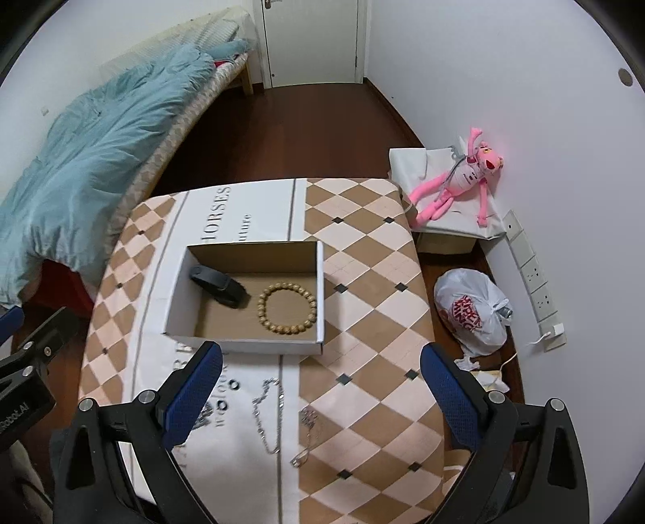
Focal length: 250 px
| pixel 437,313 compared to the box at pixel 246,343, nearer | the box at pixel 246,343 |
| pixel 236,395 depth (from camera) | 0.263 m |
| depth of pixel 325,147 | 1.240 m |
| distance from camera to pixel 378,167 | 1.150 m |
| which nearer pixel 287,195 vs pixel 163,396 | pixel 163,396 |
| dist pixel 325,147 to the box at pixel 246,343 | 1.268 m |
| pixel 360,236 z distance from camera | 0.372 m |
